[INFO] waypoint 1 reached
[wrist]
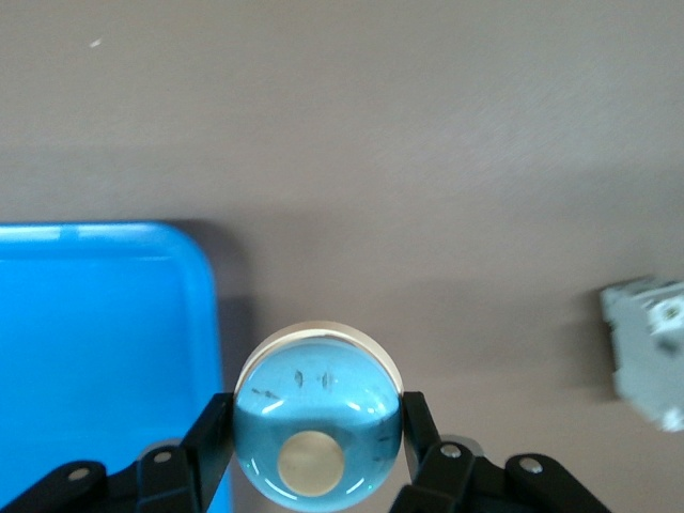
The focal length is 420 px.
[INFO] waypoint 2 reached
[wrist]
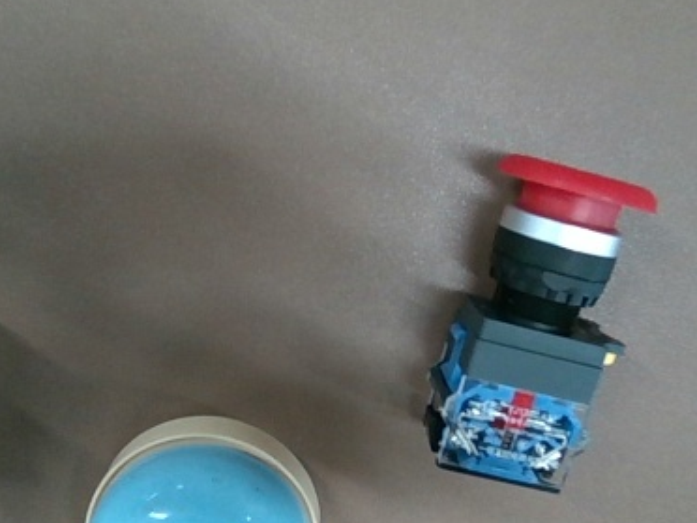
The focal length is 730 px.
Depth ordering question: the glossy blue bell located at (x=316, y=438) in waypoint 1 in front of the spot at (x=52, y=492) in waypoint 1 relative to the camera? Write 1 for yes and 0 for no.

0

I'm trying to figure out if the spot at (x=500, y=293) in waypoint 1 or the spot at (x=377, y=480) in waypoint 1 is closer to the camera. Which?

That's the spot at (x=377, y=480) in waypoint 1.

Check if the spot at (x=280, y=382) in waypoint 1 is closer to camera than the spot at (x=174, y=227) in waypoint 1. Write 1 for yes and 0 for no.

1

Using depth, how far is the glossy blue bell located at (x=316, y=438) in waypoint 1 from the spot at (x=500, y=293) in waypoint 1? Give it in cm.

Just about 17.9 centimeters.

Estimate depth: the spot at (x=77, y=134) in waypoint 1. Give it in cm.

Its depth is about 24.5 centimeters.

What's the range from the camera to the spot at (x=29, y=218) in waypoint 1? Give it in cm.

Approximately 25.3 centimeters.

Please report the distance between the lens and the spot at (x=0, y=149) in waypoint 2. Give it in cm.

18.6 centimeters from the camera.

